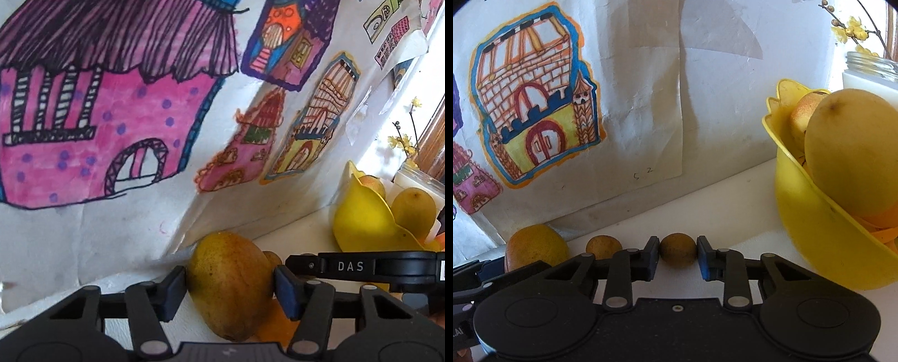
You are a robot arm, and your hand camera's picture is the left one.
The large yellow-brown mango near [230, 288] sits 5 inches from the camera.
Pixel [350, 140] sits 11 inches from the camera.
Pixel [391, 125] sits 13 inches from the camera.
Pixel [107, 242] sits 4 inches from the camera.
